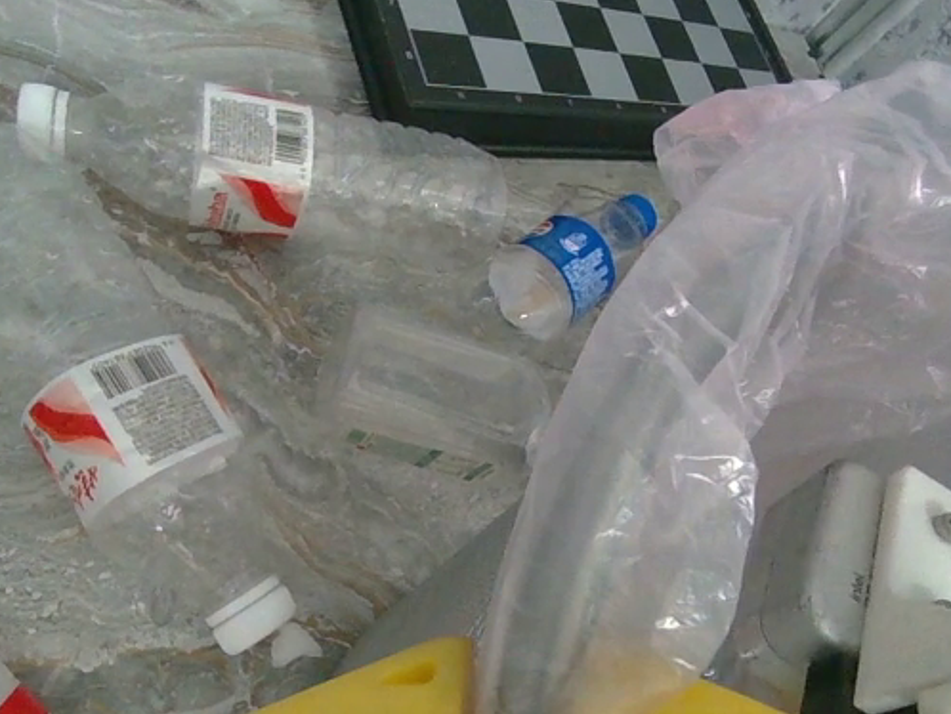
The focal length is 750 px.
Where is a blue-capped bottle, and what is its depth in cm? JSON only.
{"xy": [560, 272], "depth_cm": 39.2}
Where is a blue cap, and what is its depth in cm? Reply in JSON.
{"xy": [636, 201], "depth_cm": 46.1}
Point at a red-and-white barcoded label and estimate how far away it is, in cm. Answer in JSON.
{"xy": [254, 138], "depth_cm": 33.6}
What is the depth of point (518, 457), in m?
0.372
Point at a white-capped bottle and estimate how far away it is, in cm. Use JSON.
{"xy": [128, 420], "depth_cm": 27.0}
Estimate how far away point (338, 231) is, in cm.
39.5
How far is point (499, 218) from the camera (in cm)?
41.3
